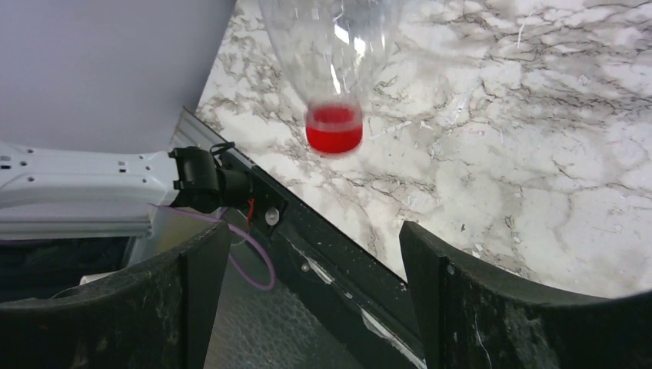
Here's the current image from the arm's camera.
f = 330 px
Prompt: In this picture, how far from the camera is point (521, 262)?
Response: around 33.3 cm

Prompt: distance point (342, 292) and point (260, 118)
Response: around 32.8 cm

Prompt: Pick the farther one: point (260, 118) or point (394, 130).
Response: point (260, 118)

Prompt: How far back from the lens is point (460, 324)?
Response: around 8.6 cm

